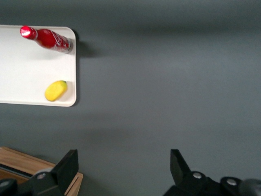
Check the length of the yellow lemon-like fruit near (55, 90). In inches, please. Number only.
3.3
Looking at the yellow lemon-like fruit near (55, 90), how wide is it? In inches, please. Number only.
2.0
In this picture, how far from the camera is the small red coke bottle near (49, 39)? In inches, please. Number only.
16.0
